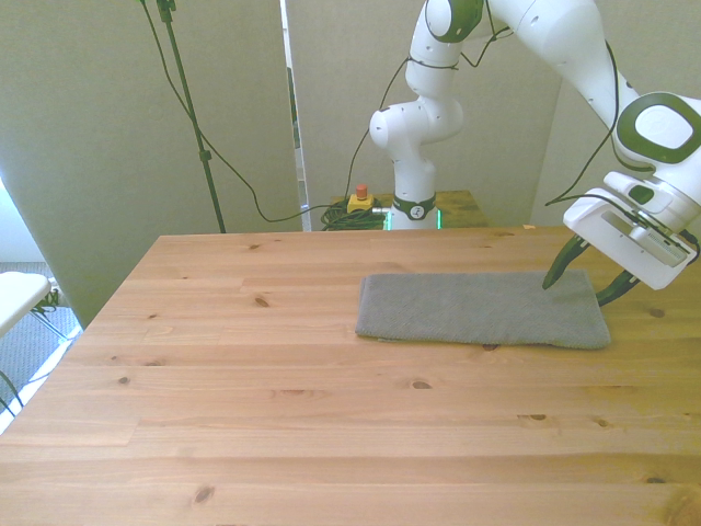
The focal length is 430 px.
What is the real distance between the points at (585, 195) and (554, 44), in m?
0.24
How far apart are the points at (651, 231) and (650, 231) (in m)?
0.001
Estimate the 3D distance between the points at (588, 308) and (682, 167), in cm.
24.8
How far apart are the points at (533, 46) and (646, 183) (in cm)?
28.5
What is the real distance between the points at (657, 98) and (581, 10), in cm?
17.7
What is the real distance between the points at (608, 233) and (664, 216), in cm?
7.1
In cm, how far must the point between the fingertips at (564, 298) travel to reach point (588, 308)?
4.2
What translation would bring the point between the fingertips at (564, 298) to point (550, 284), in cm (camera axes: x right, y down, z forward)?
-3.3, -2.5, -2.0
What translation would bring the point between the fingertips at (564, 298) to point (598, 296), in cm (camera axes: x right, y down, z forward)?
5.3, -0.4, -0.7
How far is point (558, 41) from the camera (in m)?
0.67
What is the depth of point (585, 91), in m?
0.74
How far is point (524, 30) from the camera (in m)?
0.70
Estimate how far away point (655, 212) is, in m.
0.60
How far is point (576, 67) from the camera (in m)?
0.71
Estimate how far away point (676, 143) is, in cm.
58.1
